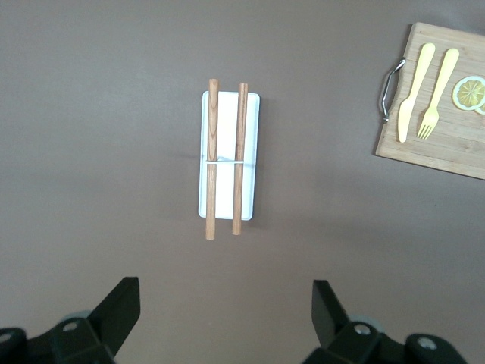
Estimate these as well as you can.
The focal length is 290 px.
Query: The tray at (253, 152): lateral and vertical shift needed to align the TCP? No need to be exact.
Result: right by 1 inch and up by 4 inches
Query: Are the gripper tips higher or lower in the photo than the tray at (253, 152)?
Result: lower
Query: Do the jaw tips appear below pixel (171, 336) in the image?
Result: no
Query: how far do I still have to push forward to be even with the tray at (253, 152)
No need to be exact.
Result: ~16 inches
